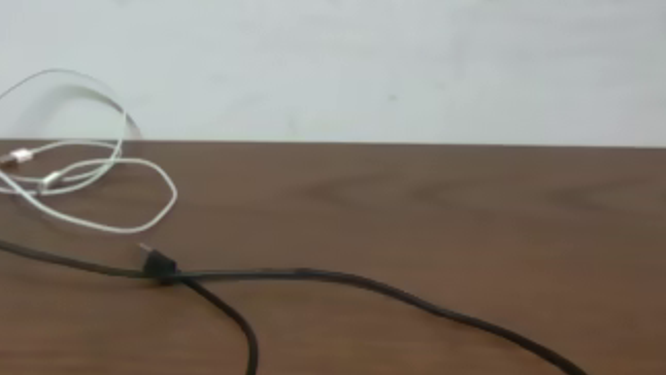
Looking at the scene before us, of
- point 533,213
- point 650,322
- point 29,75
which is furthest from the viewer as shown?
point 29,75

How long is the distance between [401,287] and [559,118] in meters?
0.278

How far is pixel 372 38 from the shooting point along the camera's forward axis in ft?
1.907

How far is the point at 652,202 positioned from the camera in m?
0.515

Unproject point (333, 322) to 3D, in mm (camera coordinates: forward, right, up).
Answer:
(386, 0, -79)

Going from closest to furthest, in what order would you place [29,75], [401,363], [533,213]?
[401,363]
[533,213]
[29,75]

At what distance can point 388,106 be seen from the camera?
607mm

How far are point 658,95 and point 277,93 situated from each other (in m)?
0.340

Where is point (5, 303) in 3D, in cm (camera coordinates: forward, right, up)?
(40.8, -19.6, -7.0)

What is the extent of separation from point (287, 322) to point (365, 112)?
27.2 cm

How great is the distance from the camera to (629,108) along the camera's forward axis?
23.48 inches

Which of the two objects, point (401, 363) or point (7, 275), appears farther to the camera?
point (7, 275)

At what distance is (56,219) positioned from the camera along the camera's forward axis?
50.0 centimetres

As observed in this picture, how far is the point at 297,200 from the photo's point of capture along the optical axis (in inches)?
20.60

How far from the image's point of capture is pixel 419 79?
0.594 m

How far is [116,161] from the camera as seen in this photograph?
58.8 centimetres

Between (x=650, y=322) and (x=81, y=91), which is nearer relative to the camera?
(x=650, y=322)

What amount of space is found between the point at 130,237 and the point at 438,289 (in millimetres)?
217

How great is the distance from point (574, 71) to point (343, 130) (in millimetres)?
210

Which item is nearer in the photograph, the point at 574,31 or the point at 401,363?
the point at 401,363

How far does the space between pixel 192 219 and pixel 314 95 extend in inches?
6.80

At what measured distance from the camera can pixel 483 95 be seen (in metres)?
0.598

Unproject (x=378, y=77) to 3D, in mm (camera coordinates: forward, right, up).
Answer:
(595, 40, 95)
